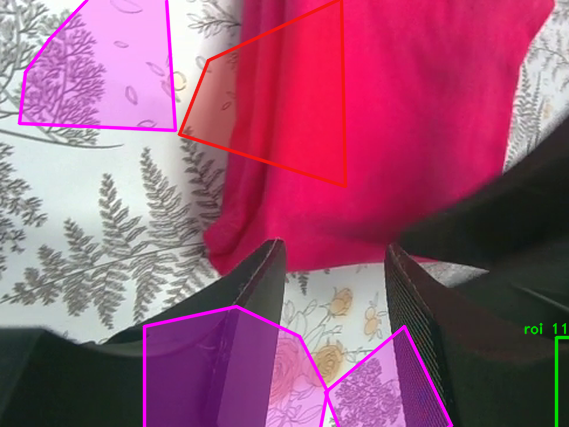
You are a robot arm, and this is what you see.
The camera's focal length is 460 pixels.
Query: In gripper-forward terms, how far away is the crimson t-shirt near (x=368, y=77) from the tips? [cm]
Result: 10.6
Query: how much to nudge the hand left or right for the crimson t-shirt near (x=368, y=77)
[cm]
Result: right 1.7
